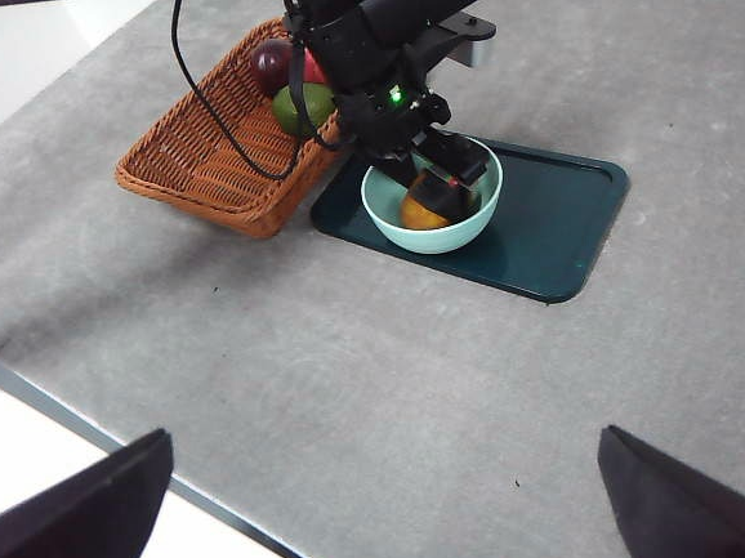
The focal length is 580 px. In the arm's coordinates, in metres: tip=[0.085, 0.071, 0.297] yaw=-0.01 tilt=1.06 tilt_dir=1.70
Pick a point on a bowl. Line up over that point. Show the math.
Bowl: pixel (389, 211)
Spot straight below the gripper: below the picture
Error right in the picture ≈ -0.053 m
Error up in the picture ≈ 0.332 m
Picture right, in the arm's axes = (cos(yaw), sin(yaw)) = (cos(-0.01), sin(-0.01)) = (1.000, -0.010)
Picture up, in the arm's axes = (-sin(yaw), cos(yaw)) = (0.010, 1.000)
Move = error right × picture right + error up × picture up = -0.053 × (1.000, -0.010) + 0.332 × (0.010, 1.000) = (-0.050, 0.333) m
New position = tip + move = (0.085, 0.071) + (-0.050, 0.333) = (0.035, 0.404) m
Distance to move = √((-0.050)² + 0.333²) = 0.337 m
Lined up to begin with (within 0.02 m)? 0.337 ≥ 0.02, so no
